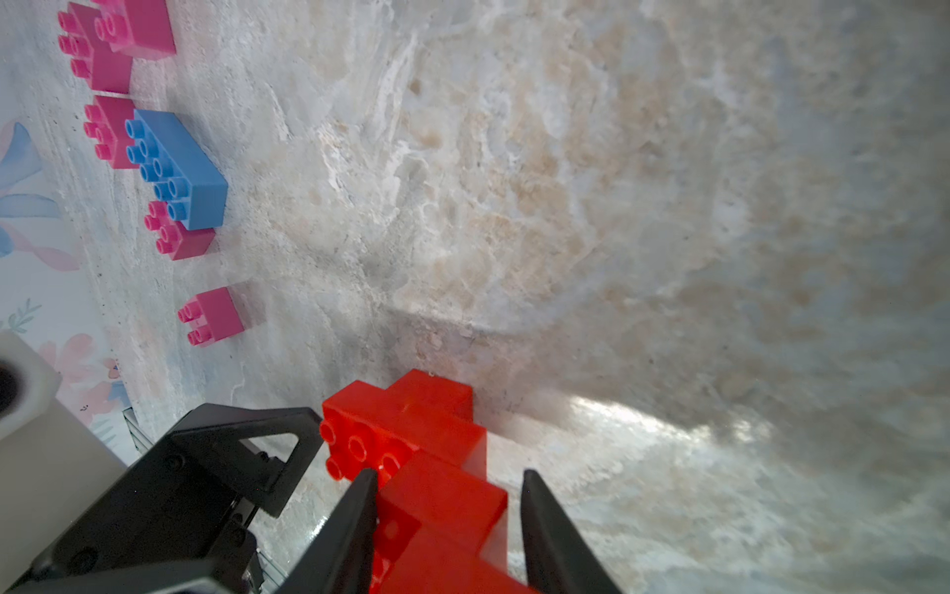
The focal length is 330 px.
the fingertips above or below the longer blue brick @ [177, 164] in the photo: below
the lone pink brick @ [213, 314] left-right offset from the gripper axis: left 6 in
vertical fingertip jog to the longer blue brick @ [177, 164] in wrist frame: up 3 in
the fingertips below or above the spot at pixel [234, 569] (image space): above
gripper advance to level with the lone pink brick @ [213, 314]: 5 in
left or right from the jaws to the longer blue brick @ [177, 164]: left
